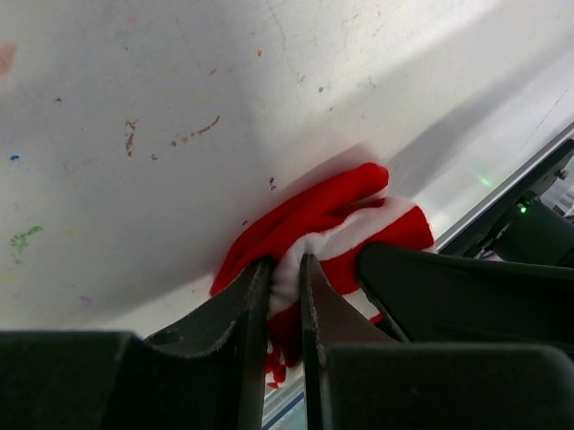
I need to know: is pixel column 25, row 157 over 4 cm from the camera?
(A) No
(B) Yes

(B) Yes

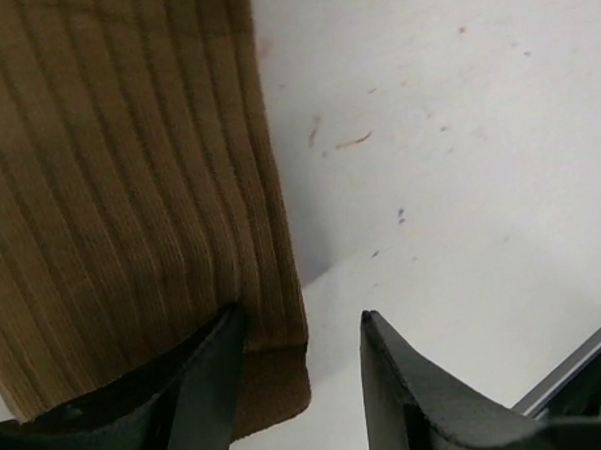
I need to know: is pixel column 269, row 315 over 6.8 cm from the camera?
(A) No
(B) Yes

(B) Yes

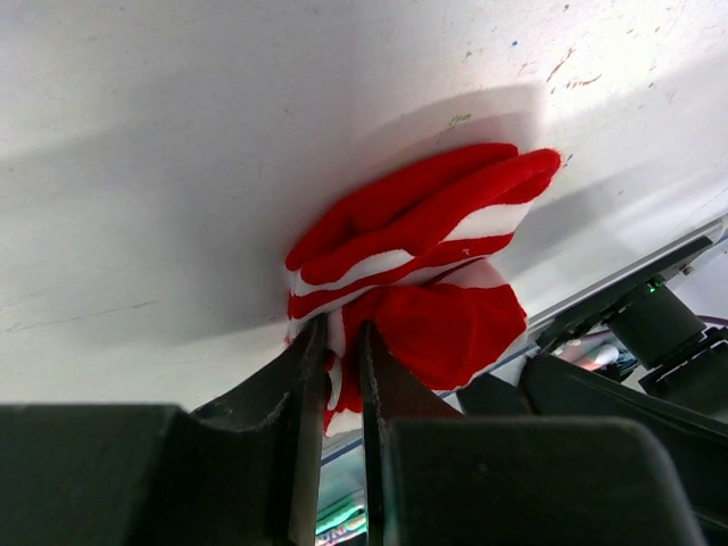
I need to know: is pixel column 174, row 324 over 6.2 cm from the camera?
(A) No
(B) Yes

(B) Yes

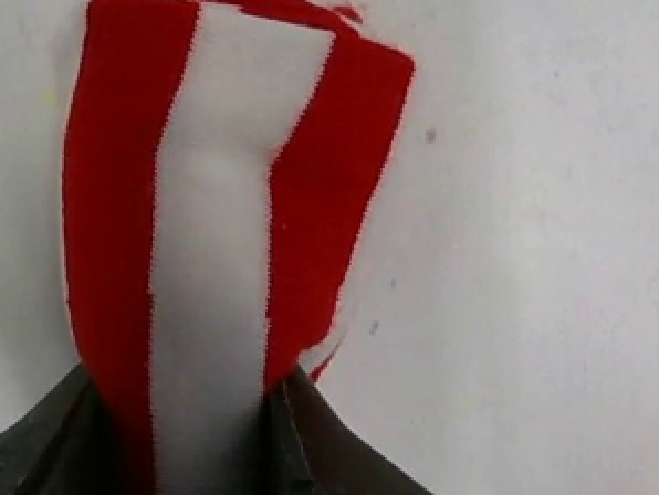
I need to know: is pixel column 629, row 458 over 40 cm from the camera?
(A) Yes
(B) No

(B) No

